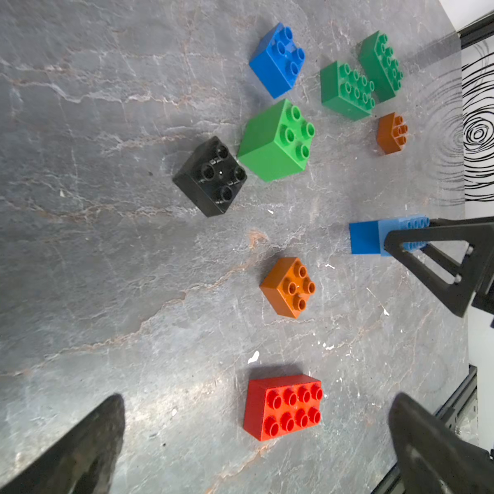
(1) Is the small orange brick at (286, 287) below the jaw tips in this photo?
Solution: No.
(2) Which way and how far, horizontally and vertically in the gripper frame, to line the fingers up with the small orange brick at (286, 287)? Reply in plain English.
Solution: To line the gripper up with the small orange brick at (286, 287) in its own frame, it should move 0.023 m to the right and 0.023 m down.
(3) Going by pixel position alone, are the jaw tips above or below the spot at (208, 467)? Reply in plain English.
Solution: The jaw tips appear above the spot at (208, 467) in the picture.
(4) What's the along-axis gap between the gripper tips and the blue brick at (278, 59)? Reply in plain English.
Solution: Moving straight along its axis, the tool tip reaches the level of the blue brick at (278, 59) after 0.174 m.
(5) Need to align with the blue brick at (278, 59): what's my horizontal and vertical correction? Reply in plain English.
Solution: Aiming the tool tip at the blue brick at (278, 59) without moving forward requires 0.017 m to the right and 0.113 m up.
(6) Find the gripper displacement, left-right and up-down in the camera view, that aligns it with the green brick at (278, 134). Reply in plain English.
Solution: The sideways and vertical offset from the gripper's axis to the green brick at (278, 134) is 0.014 m to the right and 0.070 m up.
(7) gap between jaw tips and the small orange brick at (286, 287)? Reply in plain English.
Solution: Measured from the fingertips, the small orange brick at (286, 287) is 0.107 m away.
